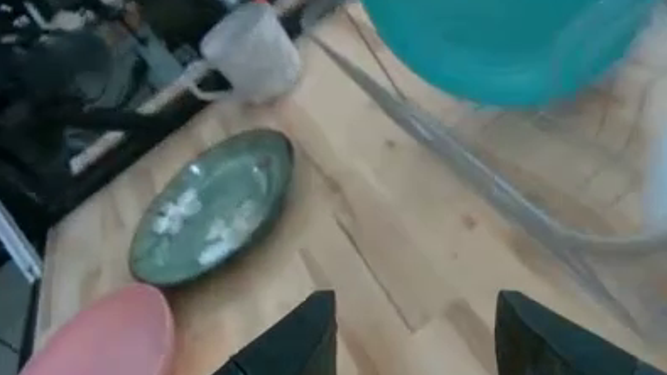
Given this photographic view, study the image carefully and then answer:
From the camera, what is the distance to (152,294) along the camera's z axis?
52.8cm

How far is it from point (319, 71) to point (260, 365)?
66.7 centimetres

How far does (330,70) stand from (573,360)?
658 mm

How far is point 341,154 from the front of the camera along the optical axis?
0.562 meters

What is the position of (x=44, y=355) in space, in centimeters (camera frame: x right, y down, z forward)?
(-28.6, 16.8, 56.3)

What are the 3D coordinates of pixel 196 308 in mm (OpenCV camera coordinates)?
(-126, 112, 518)

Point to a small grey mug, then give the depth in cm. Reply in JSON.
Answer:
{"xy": [249, 44], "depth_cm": 68.2}

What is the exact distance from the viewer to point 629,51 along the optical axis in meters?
0.429

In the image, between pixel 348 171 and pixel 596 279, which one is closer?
pixel 596 279

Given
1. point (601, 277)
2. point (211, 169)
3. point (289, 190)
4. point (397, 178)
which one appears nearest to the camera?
point (601, 277)

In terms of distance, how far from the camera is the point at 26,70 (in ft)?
1.295

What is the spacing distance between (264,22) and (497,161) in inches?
14.80

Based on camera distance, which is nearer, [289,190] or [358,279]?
[358,279]

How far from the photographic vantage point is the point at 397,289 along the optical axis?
398mm

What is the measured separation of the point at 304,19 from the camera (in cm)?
85.8

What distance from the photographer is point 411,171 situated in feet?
1.581

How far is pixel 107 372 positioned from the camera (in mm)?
521

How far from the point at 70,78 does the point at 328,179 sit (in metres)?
0.237
